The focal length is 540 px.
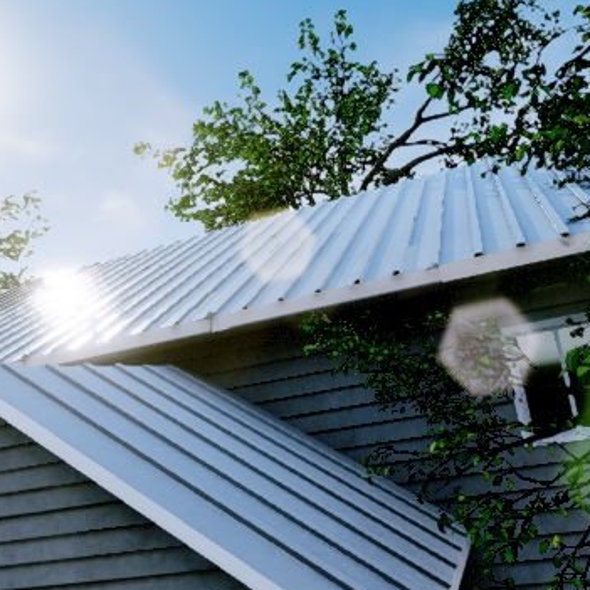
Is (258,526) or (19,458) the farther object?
(19,458)

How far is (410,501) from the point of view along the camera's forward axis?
234 inches

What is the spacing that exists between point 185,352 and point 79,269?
8.50 meters

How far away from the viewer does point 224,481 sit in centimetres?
473

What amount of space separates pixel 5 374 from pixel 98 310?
4543mm

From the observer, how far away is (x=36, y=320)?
1045 centimetres

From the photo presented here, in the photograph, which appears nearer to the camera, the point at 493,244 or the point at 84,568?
the point at 84,568

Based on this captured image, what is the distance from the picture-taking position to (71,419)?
15.7 feet

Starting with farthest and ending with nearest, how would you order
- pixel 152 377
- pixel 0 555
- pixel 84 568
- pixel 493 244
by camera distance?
1. pixel 152 377
2. pixel 493 244
3. pixel 0 555
4. pixel 84 568

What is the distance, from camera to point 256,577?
142 inches

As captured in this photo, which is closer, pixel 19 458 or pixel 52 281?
pixel 19 458

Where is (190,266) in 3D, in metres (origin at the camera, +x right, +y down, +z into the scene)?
(-1.93, -0.55, 10.71)

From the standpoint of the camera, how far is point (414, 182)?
38.2 ft

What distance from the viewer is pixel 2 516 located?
192 inches

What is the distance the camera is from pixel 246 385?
7.48 meters

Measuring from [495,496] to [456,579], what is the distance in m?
2.36

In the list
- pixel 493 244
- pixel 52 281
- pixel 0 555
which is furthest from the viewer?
pixel 52 281

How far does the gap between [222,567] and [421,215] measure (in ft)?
20.5

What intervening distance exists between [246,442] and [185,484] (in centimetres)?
144

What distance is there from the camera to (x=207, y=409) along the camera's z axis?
6420 mm

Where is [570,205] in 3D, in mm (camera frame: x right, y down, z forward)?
(3523, -1136, 6424)

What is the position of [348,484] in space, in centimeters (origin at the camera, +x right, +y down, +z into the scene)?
(60, 203, 574)

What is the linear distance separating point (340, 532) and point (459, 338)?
197 centimetres
